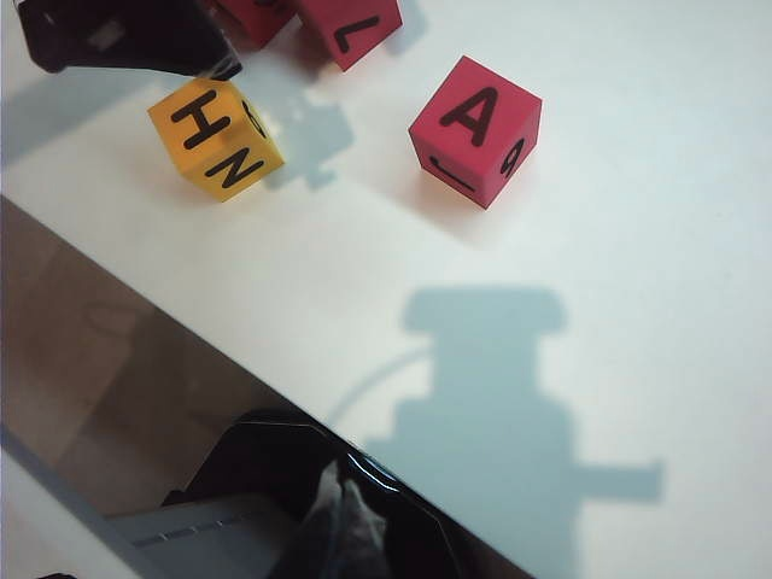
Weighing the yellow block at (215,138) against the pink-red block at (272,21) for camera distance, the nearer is the yellow block.
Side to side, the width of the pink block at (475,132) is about 6.4 centimetres.
